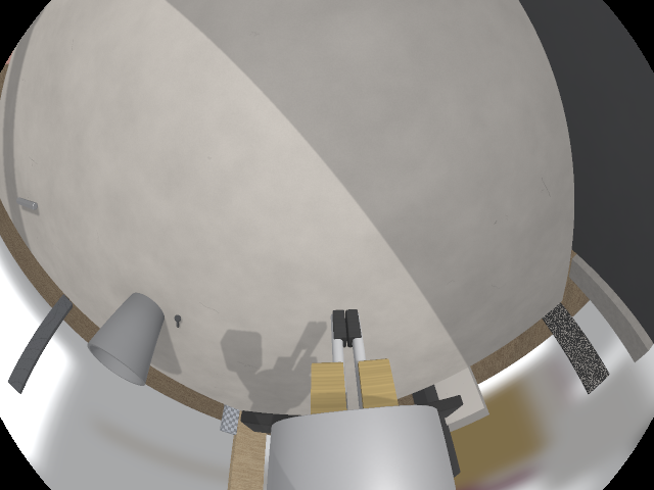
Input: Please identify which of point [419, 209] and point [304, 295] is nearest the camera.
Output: Point [419, 209]
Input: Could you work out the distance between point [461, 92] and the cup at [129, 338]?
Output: 30 cm
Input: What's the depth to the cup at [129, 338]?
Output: 13 cm
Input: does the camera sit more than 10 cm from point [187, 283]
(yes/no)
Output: Yes
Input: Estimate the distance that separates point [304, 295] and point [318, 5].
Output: 20 cm
